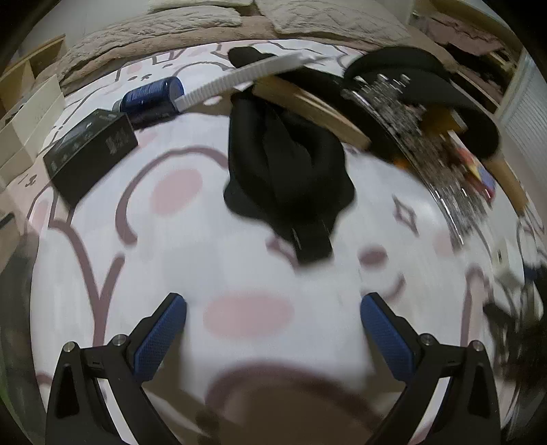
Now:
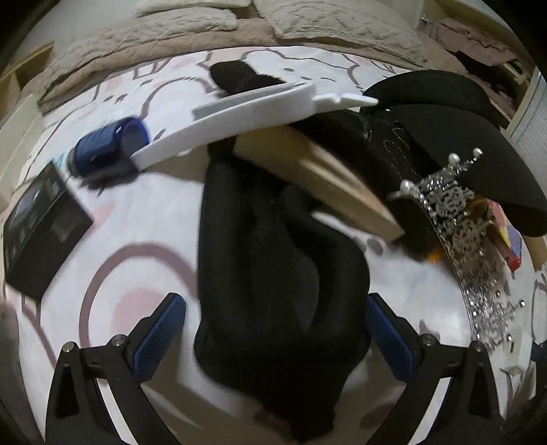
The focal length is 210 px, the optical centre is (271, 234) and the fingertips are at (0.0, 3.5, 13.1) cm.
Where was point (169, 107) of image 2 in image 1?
[194, 79]
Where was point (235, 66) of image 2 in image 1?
[246, 49]
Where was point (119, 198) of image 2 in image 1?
[161, 129]
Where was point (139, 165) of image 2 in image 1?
[179, 107]
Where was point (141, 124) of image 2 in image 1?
[179, 82]
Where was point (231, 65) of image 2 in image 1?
[244, 49]
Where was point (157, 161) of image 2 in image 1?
[195, 103]
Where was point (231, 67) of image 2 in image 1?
[245, 50]
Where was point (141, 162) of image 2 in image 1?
[181, 105]
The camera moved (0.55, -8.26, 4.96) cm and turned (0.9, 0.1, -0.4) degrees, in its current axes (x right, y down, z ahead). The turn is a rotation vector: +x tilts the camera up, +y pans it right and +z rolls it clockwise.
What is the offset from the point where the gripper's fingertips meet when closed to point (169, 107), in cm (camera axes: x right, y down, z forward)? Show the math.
In image 1: (194, 79)
Lens distortion: too large to triangulate
Estimated depth ≈ 20.0 cm
Right of the camera ≈ -12.4 cm
Down from the camera ≈ -15.3 cm
From the fingertips = (right, down, depth) - fingertips = (-12.4, -15.3, 20.0) - (0.0, 3.5, 13.1) = (-12.4, -18.8, 6.9) cm
Between the fingers? no
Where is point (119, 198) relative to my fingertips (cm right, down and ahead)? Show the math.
In image 1: (161, 129)
Lens distortion: too large to triangulate
Estimated depth ≈ 13.8 cm
Right of the camera ≈ -12.4 cm
Down from the camera ≈ -2.9 cm
From the fingertips = (right, down, depth) - fingertips = (-12.4, -2.9, 13.8) - (0.0, 3.5, 13.1) = (-12.4, -6.4, 0.7) cm
Between the fingers? no
